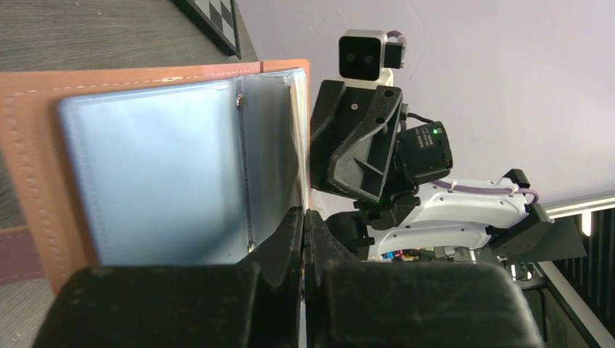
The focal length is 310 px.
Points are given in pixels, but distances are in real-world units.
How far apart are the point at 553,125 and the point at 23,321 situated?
924mm

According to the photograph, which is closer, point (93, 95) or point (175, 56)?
point (93, 95)

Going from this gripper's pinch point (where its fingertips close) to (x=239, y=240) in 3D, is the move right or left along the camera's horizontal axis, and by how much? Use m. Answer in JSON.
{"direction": "left", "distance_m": 0.029}

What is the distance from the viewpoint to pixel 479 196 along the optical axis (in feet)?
1.422

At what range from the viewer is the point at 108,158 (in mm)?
89

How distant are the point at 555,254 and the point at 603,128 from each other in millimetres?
396

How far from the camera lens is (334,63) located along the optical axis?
27.42 inches

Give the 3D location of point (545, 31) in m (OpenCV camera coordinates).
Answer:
(0.486, -0.294, 0.634)

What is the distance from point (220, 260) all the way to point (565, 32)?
0.818m

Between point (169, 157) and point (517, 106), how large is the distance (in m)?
0.805

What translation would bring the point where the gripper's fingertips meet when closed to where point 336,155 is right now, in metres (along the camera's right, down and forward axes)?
(0.022, -0.031, 0.054)

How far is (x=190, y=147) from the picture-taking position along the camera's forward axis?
11.5 centimetres

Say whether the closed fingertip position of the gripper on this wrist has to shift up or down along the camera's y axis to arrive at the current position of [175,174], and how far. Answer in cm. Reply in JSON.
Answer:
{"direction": "up", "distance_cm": 1.9}

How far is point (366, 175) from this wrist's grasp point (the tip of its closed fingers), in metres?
0.114

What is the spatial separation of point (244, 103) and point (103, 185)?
6.5cm

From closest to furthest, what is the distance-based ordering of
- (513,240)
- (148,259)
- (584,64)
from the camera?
(148,259) < (513,240) < (584,64)

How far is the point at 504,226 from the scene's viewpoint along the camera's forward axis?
466 mm

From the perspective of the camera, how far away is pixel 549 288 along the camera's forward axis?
4099 mm

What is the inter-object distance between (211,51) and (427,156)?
0.359 m

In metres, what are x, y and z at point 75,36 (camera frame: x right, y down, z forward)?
(-0.193, -0.115, 0.258)

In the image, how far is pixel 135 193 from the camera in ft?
0.322

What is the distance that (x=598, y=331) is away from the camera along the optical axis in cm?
334.9

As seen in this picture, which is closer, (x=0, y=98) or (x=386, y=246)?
(x=0, y=98)

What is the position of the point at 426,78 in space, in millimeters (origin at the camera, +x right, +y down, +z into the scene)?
(265, -214, 693)

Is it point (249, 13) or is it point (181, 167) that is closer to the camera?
point (181, 167)

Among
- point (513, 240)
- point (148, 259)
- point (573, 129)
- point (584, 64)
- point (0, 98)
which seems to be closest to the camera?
point (0, 98)

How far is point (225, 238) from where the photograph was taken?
138 millimetres
